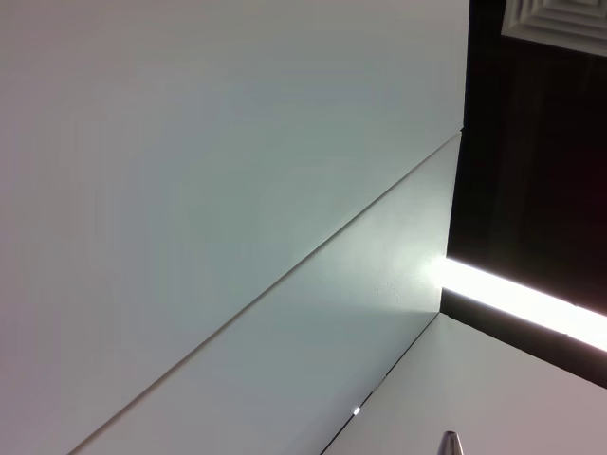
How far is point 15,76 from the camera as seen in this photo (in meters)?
0.355

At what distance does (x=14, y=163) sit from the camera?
0.371 meters

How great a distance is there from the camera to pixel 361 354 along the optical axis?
0.921 m

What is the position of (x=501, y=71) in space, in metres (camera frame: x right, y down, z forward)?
(0.960, -0.748, 2.741)

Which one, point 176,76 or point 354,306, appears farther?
point 354,306

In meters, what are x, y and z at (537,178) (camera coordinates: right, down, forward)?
(1.171, -0.252, 2.842)

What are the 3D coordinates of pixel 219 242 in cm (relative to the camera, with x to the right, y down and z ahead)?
(-7.4, 1.2, 55.1)

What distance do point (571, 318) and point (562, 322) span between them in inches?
1.60

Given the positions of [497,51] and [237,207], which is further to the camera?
[497,51]

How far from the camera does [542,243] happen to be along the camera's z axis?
2.973m

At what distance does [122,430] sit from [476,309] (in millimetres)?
2794

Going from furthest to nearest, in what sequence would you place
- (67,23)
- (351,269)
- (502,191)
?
(502,191) > (351,269) > (67,23)

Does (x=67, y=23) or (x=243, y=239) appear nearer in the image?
(x=67, y=23)

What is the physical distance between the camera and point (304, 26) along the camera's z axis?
1.820 feet

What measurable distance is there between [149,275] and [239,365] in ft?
0.655

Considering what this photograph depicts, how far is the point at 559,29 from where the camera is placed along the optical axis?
2333mm

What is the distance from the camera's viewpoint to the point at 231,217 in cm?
55.5

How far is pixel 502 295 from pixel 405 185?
2.191m

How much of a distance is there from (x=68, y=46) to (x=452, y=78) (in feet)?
2.060

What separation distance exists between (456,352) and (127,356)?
2.404ft

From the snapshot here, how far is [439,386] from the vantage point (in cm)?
99.9

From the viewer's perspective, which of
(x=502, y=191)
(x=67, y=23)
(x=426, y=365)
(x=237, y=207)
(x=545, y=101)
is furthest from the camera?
(x=502, y=191)

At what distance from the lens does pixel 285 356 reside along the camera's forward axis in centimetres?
72.3
